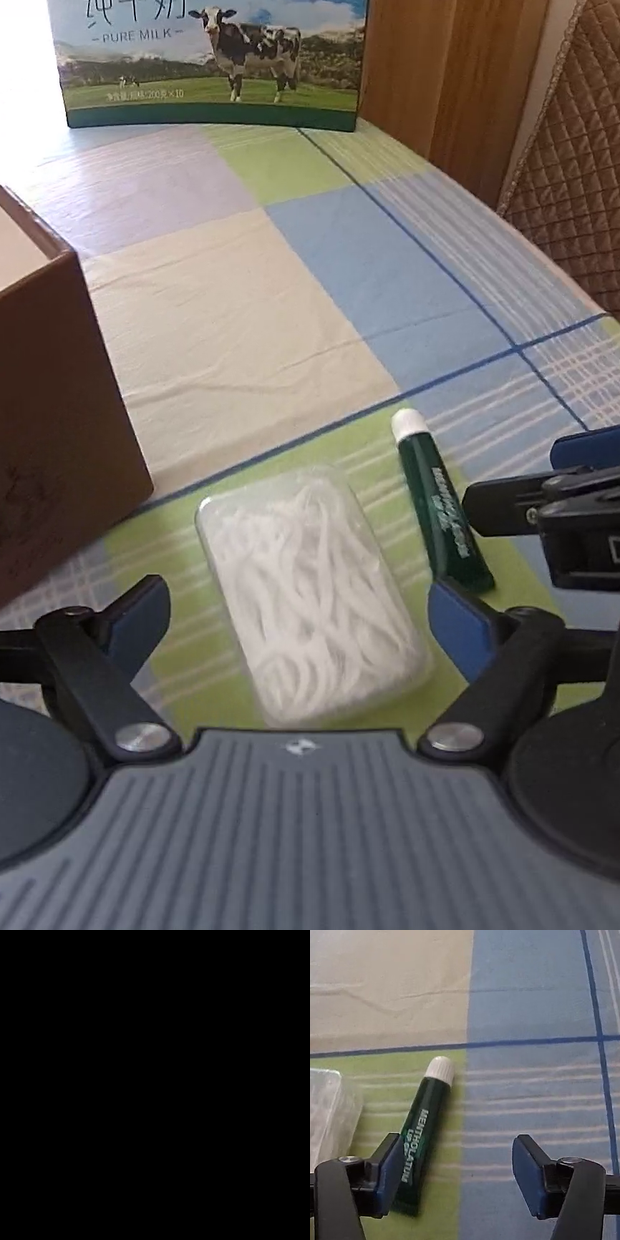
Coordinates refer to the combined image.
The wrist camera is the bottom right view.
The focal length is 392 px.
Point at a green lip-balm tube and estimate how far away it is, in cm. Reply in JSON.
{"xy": [419, 1143], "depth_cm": 19.0}
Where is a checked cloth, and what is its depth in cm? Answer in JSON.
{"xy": [537, 939], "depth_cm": 25.8}
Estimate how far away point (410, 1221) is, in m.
0.18
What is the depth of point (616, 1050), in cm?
20.7
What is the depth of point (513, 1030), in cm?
22.5
